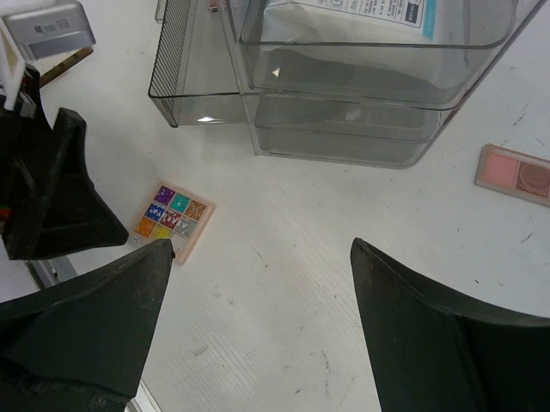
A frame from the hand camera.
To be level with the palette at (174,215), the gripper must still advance 14 cm.
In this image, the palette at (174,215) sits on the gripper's left.
